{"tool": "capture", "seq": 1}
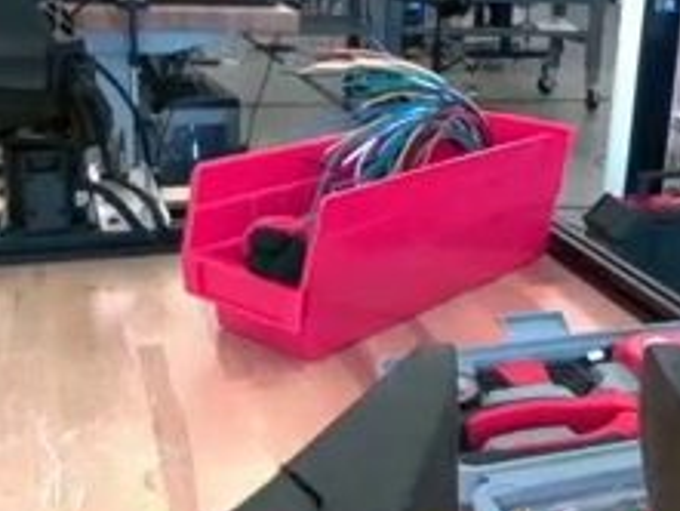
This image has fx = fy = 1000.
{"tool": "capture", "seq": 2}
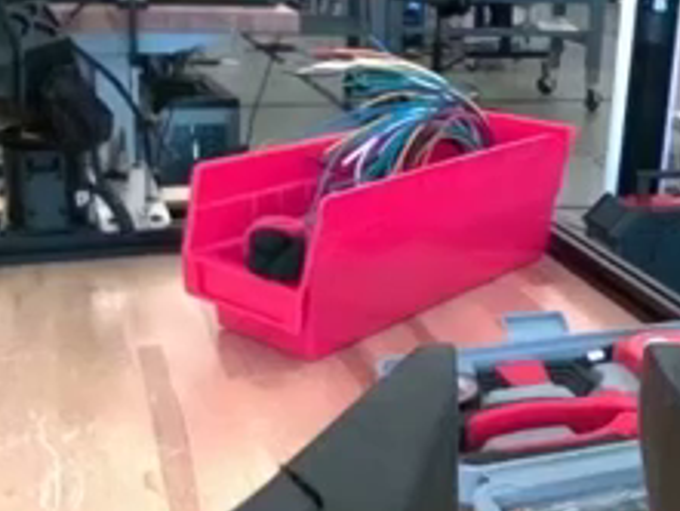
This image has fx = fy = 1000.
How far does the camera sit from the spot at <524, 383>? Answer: About 50.9 cm.
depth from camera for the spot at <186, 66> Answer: Roughly 249.8 cm from the viewpoint.
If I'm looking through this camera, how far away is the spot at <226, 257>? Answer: Roughly 60.1 cm.
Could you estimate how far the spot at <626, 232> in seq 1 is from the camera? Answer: The spot at <626, 232> in seq 1 sits about 216.8 cm away.
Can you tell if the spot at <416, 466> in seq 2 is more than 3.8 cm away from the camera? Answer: Yes.
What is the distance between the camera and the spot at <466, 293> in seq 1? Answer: About 67.1 cm from the camera.
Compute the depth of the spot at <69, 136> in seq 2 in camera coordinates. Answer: Roughly 71.5 cm from the viewpoint.
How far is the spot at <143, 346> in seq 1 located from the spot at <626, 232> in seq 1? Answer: Somewhere around 174.7 cm.
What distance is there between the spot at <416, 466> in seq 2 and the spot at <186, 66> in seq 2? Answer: It's about 249.8 cm.
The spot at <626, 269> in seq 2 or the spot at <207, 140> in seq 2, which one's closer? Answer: The nearer one is the spot at <626, 269> in seq 2.
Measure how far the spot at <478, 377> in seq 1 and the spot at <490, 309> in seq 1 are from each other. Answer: 13.2 cm or so.
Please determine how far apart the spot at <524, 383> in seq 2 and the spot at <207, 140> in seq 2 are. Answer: I'd say 190.2 cm.
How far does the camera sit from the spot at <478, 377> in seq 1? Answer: The camera is 51.7 cm from the spot at <478, 377> in seq 1.
